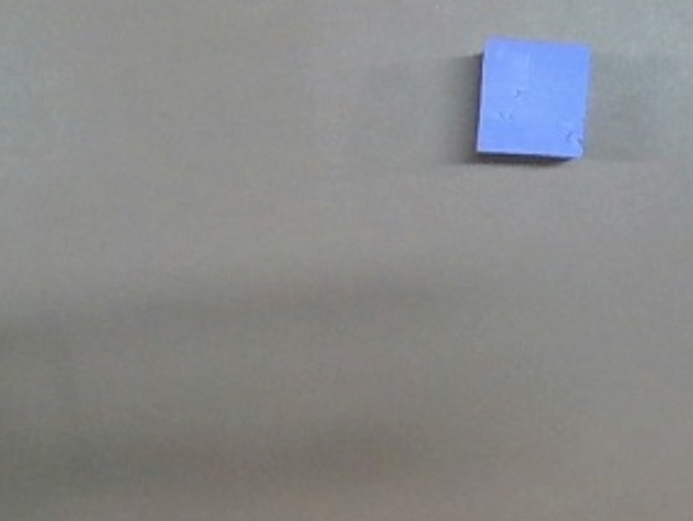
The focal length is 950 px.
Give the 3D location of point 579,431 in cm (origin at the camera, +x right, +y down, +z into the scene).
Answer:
(15.5, 11.4, 61.2)

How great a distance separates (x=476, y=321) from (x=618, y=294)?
0.306 ft

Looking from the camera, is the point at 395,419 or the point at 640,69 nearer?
the point at 640,69

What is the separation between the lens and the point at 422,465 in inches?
24.87

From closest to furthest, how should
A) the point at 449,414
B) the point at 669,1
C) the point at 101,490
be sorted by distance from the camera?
1. the point at 669,1
2. the point at 449,414
3. the point at 101,490

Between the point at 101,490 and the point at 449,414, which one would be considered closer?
the point at 449,414

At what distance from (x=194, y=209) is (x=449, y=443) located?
0.744 ft

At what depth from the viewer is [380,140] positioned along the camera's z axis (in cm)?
60.9

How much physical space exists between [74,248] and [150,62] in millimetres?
131

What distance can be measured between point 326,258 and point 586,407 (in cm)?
19.7

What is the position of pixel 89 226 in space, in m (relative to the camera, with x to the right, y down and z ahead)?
(-0.165, -0.021, 0.646)

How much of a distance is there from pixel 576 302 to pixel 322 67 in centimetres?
21.8

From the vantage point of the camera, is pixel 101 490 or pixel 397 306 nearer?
pixel 397 306

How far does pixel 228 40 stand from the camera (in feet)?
2.023

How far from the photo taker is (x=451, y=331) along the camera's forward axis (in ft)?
2.025

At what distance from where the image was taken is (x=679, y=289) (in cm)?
59.0

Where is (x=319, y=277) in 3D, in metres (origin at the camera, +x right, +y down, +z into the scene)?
(-0.016, 0.012, 0.626)

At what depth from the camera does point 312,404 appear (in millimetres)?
638

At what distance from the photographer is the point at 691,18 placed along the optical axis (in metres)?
0.571

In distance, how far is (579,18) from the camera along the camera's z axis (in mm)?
581

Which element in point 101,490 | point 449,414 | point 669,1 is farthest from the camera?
point 101,490

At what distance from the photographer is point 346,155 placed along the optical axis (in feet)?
2.014

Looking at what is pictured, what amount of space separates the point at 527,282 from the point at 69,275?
11.86 inches
